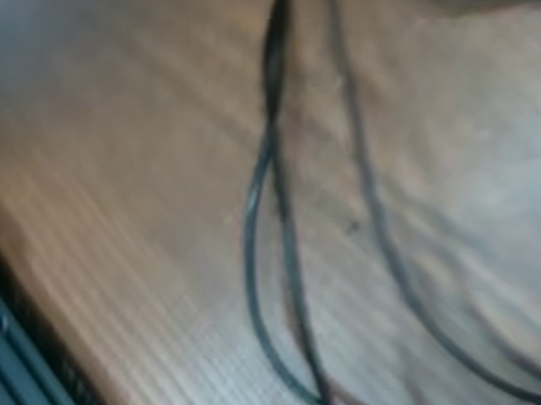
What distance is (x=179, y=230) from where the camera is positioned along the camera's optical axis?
35.0cm

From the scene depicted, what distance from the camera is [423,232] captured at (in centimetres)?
28.8

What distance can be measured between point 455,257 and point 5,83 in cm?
27.5

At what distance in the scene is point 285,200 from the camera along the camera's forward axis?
321mm

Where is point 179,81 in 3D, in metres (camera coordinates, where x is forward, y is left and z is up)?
(0.351, 0.044, 0.059)

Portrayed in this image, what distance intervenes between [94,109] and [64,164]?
0.117ft

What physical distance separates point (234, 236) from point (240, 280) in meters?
0.022

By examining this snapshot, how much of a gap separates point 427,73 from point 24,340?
24.9 centimetres

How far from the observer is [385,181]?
29.7 centimetres

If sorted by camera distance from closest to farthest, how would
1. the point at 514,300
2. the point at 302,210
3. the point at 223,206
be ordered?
the point at 514,300 < the point at 302,210 < the point at 223,206

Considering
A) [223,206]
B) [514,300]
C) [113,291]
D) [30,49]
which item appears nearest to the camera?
[514,300]

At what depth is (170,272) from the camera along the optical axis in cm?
35.1

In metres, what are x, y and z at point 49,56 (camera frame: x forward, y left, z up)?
(0.394, 0.119, 0.079)

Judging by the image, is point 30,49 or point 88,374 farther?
point 30,49

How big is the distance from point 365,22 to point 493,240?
0.109m

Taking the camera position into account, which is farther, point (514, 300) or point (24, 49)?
point (24, 49)

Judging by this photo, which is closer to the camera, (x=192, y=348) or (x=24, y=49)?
(x=192, y=348)

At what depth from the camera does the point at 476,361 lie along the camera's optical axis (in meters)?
0.274

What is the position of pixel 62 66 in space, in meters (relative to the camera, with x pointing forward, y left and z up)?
(0.389, 0.111, 0.072)

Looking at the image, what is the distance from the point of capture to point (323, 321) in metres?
0.309

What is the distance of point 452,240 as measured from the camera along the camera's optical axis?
0.281 meters

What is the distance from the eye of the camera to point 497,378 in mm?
270

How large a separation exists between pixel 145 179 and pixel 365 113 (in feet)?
0.405
